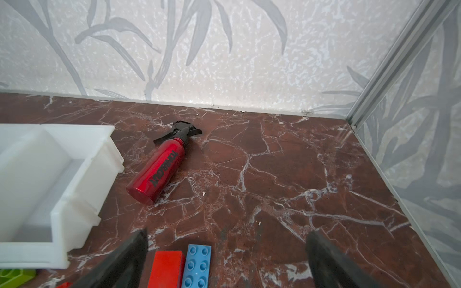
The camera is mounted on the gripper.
To tow the red spray bottle @ <146, 185> toward the nearer side edge of the picture, do you pull it left?

Yes

Which half of the frame is the better place to drop a tool that must not touch the red spray bottle @ <146, 185>, left or right?

Right

Which side of the gripper, left or right, faces toward the red lego @ <167, 272> in the camera image?

Left

